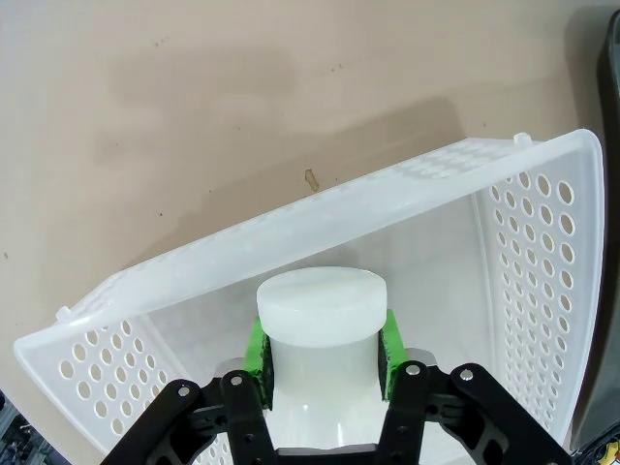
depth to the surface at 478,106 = 144 millimetres.
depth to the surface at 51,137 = 136 millimetres.
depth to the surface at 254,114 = 141 millimetres.
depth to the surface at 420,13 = 128 millimetres.
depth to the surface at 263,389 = 112 millimetres.
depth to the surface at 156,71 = 131 millimetres.
